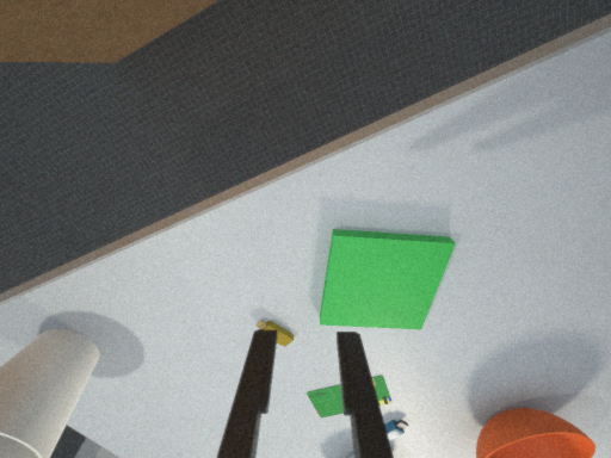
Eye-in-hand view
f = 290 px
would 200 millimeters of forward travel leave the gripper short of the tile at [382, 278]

No

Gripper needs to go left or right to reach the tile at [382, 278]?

right

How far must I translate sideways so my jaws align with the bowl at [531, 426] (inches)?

right: 9.1

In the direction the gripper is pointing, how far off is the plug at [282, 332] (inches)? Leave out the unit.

4.2

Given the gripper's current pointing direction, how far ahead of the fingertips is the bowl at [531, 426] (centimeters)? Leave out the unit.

8.8

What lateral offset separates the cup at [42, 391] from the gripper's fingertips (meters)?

left: 0.199

